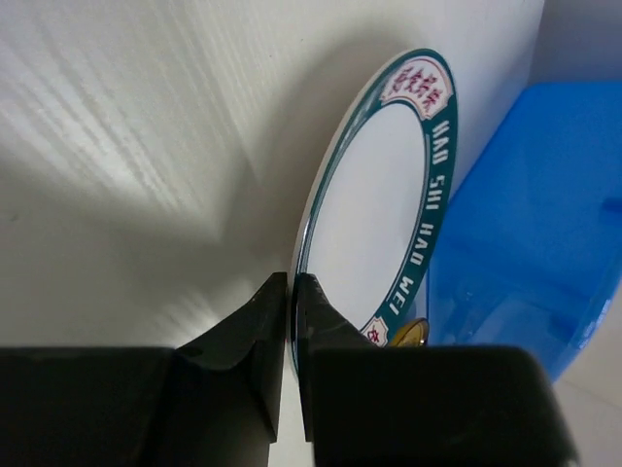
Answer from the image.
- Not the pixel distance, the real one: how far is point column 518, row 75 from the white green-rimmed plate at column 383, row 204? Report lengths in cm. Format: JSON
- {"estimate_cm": 27.4}
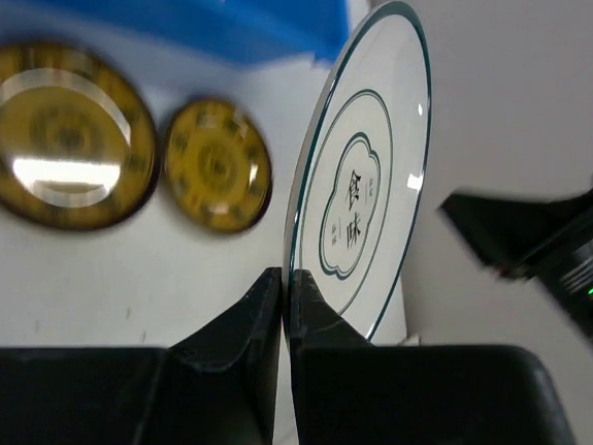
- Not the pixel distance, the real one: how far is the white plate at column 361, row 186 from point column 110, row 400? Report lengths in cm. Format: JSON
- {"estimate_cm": 18.5}
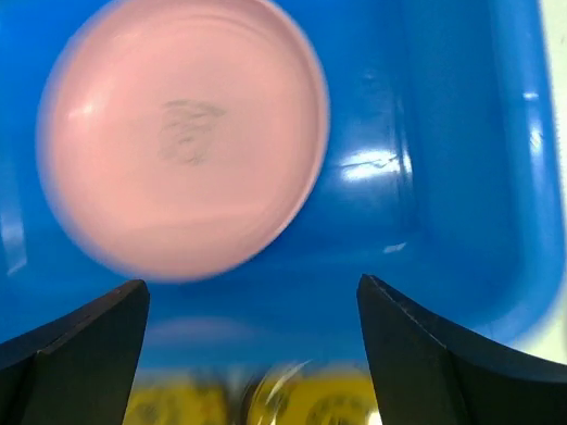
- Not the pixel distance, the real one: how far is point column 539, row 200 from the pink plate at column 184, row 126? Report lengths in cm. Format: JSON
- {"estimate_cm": 23.2}
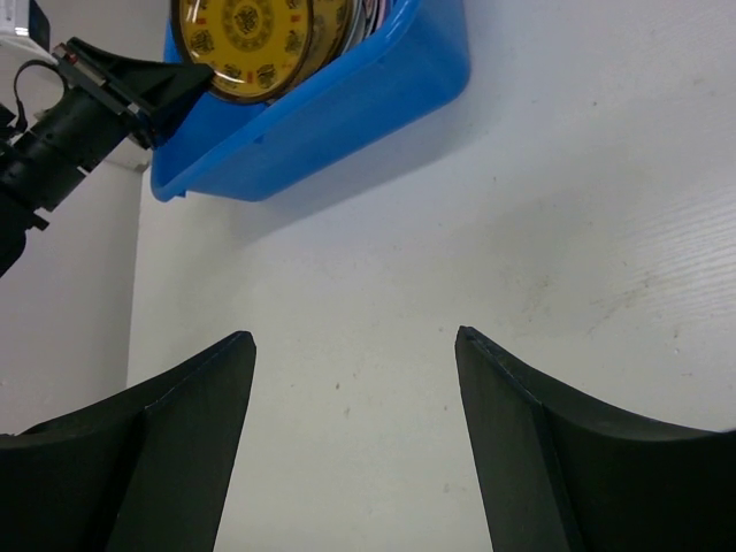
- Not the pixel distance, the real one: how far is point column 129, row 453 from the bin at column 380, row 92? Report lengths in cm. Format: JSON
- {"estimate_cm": 36.9}
